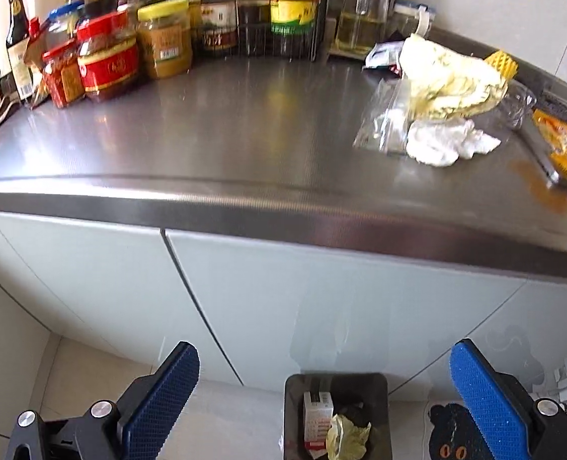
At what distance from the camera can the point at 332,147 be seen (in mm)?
246

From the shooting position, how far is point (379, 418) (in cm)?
51.5

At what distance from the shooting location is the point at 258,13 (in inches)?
14.50

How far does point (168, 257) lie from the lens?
31.2 centimetres

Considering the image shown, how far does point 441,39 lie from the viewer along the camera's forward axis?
1.740 feet

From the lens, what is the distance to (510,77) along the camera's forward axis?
0.252 metres

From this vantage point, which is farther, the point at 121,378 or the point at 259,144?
the point at 121,378

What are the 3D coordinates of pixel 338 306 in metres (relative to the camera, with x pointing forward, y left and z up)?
(0.336, -0.061, -0.086)

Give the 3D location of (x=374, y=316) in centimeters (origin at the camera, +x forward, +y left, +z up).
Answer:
(34.3, -10.6, -10.2)

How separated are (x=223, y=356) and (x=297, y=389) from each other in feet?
0.523

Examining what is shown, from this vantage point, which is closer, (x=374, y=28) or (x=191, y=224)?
(x=191, y=224)

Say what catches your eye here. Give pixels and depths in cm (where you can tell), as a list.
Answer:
- cat mat (462, 441): 67.8 cm
- crumpled yellow wrapper (452, 79): 26.0 cm
- steel counter (206, 134): 26.1 cm
- dark bin (299, 456): 46.8 cm
- white tissue (447, 142): 23.0 cm
- clear plastic bag (384, 124)

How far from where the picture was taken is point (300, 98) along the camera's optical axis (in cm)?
31.0

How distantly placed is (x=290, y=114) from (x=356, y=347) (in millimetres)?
336

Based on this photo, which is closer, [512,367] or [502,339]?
[502,339]

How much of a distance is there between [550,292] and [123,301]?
605 mm

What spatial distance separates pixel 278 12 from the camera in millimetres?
356

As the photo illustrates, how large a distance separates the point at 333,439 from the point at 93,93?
74.1 centimetres
